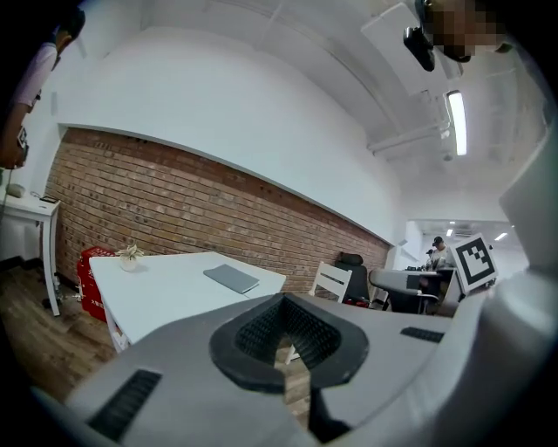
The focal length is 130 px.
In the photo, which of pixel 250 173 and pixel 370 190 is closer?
pixel 250 173

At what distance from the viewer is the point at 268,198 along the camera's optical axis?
3.845 ft

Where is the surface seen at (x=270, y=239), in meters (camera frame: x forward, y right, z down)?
(1.188, -0.090, 0.138)

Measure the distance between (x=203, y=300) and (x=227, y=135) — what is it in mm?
1054

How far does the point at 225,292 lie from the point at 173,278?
20.2cm

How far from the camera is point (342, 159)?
1.44 meters

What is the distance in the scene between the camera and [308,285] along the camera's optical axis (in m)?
1.41

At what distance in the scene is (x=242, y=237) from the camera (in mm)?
1068

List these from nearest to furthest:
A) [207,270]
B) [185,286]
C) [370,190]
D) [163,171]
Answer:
[185,286] → [207,270] → [163,171] → [370,190]

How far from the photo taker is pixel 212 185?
943 millimetres

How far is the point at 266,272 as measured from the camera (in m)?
0.81

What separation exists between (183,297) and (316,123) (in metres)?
1.80

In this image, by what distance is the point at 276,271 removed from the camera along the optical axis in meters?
1.22

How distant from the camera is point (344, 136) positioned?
148.0cm

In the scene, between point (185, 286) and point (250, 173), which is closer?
point (185, 286)

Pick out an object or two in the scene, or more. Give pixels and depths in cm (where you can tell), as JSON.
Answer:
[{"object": "table", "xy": [147, 293]}, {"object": "ceiling light", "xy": [459, 125]}, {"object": "notebook", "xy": [231, 278], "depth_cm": 54.5}]

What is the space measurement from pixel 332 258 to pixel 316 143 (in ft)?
4.51

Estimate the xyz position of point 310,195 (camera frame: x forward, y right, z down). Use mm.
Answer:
(1222, 289, -282)
